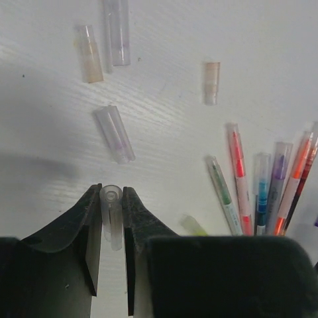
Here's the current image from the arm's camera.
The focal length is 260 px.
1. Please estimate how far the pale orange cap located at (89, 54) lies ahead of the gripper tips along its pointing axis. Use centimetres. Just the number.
7
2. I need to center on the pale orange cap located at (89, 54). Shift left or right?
left
